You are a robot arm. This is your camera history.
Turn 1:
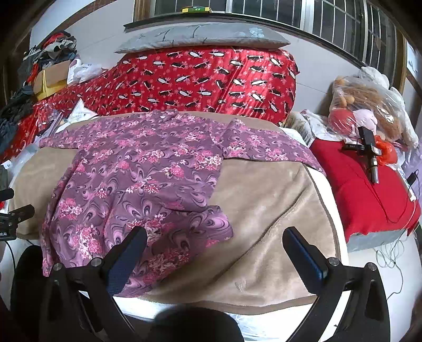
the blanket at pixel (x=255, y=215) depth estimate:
10.2 inches.
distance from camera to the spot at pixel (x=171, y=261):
7.3 inches.
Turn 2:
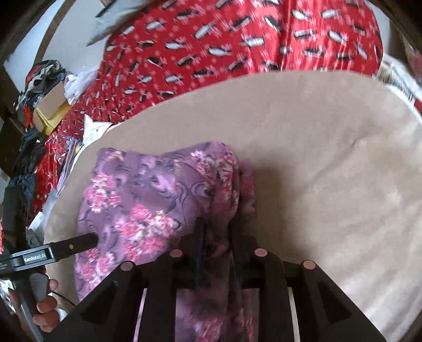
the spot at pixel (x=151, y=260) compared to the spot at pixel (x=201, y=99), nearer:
The spot at pixel (x=151, y=260).
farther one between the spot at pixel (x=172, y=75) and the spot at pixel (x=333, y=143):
The spot at pixel (x=172, y=75).
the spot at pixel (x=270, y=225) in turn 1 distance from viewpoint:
9.7 inches.
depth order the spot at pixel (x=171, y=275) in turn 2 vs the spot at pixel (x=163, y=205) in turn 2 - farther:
The spot at pixel (x=163, y=205) in turn 2.
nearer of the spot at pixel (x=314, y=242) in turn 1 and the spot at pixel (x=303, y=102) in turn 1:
The spot at pixel (x=314, y=242) in turn 1.
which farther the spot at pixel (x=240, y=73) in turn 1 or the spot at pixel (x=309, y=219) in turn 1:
The spot at pixel (x=240, y=73) in turn 1.
